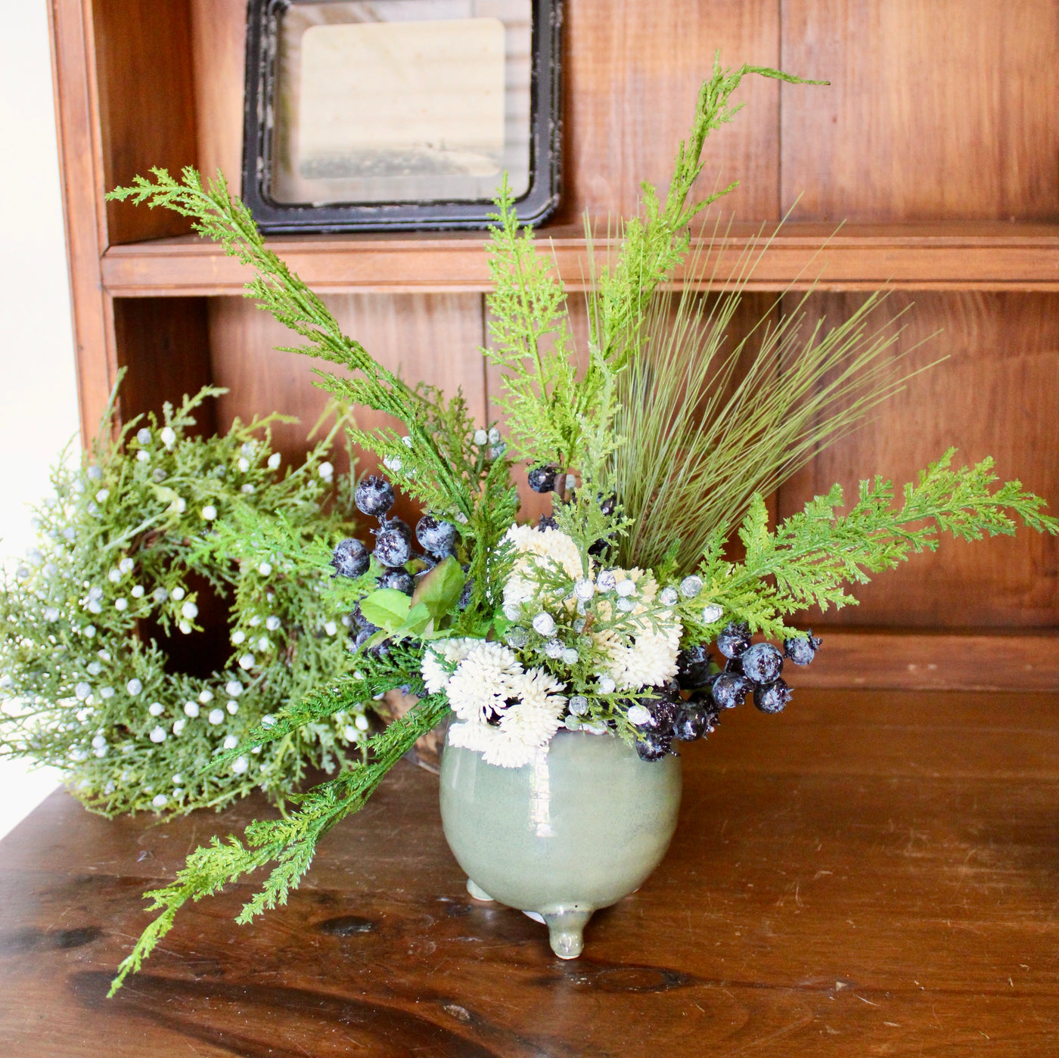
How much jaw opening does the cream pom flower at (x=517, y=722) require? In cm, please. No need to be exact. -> ~5 centimeters
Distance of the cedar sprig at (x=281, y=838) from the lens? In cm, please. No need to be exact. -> ~81 centimeters
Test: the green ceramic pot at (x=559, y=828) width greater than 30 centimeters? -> No
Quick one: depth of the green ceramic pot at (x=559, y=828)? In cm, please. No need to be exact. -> ~85 centimeters
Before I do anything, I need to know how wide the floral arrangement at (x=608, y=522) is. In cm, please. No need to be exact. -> ~52 centimeters
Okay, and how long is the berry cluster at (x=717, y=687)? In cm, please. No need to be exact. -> ~11 centimeters
